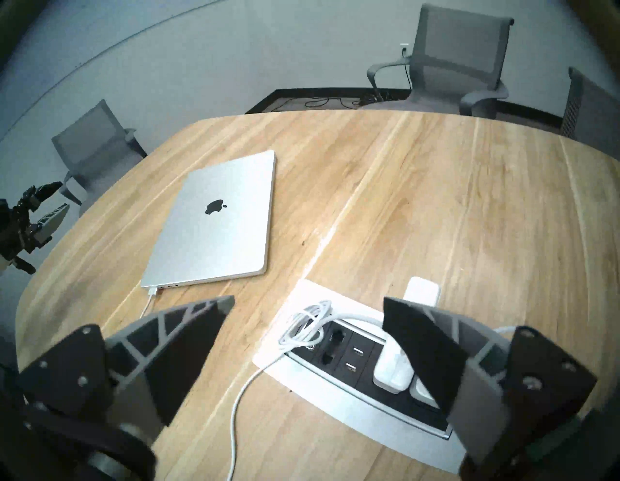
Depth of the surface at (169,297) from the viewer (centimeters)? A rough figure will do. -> 35 centimeters
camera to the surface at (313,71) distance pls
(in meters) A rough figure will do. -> 2.34 meters
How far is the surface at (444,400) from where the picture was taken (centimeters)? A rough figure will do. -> 7 centimeters
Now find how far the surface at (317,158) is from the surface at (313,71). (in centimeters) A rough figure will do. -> 243 centimeters
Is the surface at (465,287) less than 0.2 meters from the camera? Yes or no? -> no
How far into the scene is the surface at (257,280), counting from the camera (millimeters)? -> 334 millimeters
